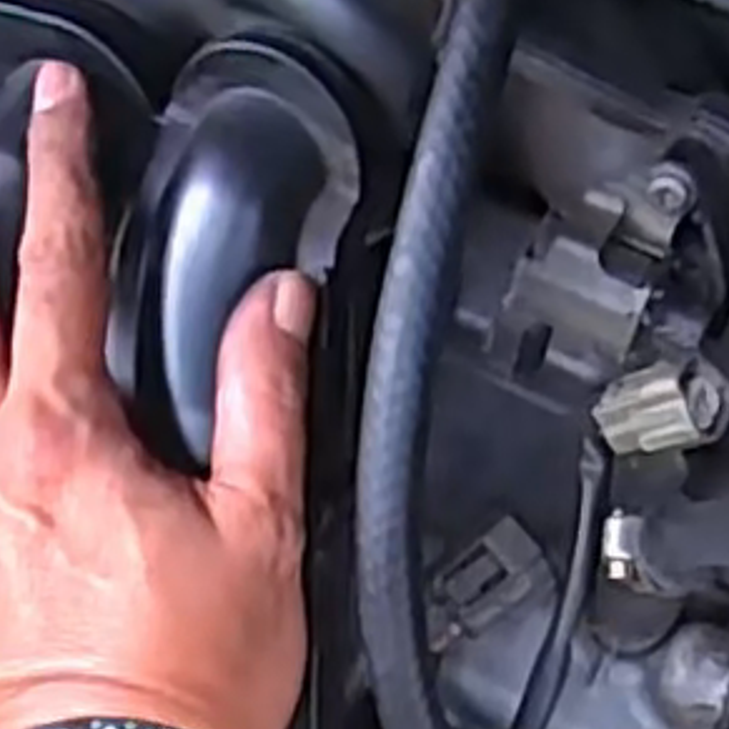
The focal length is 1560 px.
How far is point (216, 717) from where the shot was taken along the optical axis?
1.105ft

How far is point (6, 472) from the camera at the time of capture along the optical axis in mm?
343

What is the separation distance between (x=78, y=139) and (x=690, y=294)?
0.483 ft

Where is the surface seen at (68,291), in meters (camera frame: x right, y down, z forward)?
(-0.065, -0.016, 0.356)

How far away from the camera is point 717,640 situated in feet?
1.326

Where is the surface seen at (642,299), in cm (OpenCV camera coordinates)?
(6.2, -1.5, 34.7)

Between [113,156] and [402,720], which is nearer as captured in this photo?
[402,720]

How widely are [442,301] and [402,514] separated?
1.84 inches

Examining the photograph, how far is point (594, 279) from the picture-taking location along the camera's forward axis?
1.148 ft

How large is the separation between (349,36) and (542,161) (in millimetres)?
65

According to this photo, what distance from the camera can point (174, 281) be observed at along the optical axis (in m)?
0.376

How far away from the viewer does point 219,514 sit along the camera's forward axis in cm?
33.9

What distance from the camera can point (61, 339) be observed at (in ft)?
1.152

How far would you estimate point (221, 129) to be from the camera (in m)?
0.378

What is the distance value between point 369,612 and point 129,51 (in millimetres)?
152

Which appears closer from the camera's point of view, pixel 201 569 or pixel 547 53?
pixel 201 569

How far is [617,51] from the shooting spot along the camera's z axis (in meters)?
0.384

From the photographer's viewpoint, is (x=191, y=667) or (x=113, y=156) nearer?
(x=191, y=667)

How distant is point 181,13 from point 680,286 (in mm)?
141

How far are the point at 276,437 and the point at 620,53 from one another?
12.8 centimetres

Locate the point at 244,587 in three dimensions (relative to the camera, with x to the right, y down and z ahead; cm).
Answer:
(-2.6, 4.8, 33.8)
